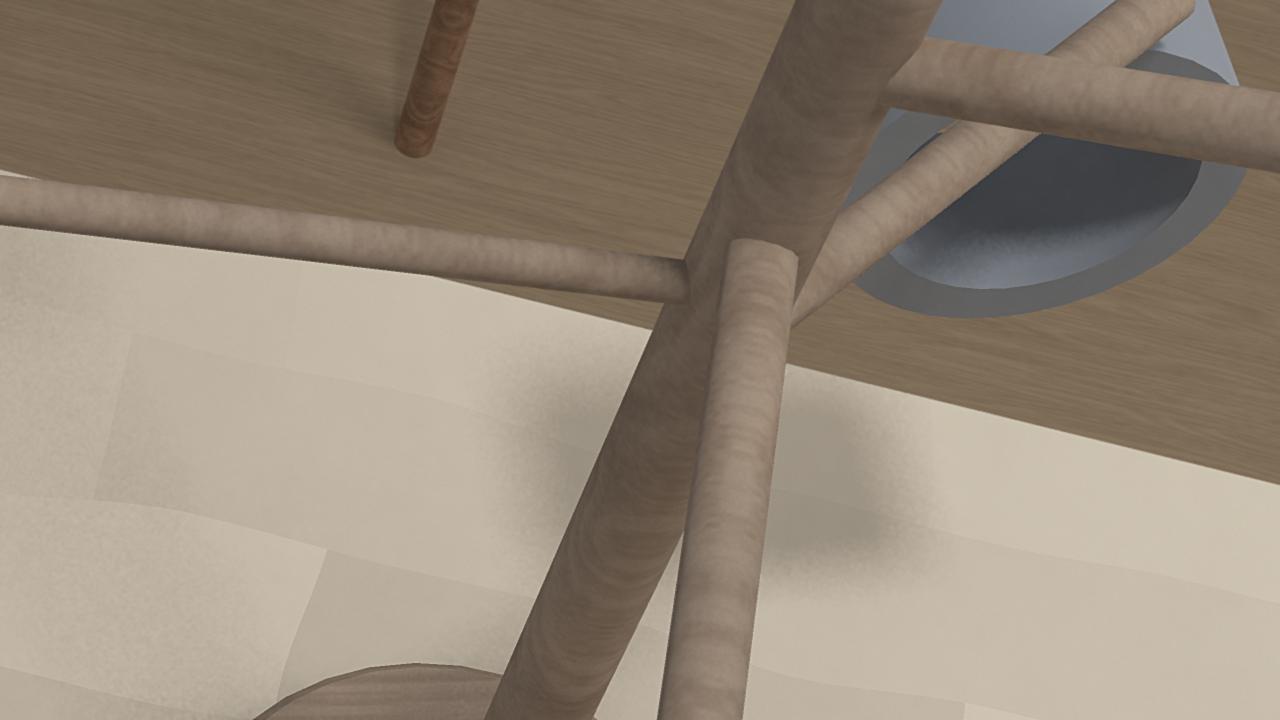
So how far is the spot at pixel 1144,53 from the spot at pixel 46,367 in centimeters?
34.1 cm.
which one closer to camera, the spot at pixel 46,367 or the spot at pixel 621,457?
The spot at pixel 621,457.
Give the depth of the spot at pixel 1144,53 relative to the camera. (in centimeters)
68.1 cm.
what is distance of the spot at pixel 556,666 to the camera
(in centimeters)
67.9 cm.
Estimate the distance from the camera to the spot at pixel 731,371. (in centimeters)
53.9 cm.
